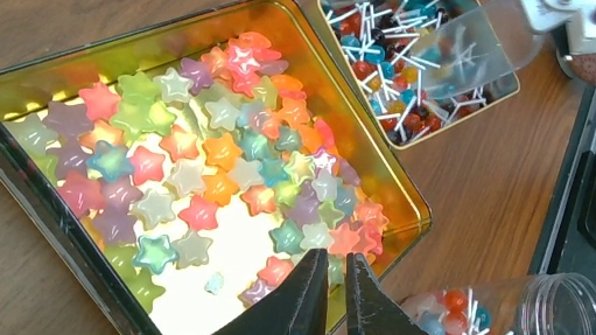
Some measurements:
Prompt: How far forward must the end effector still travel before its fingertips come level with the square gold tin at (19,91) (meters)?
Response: ~0.074 m

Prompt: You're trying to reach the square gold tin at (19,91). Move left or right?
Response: left

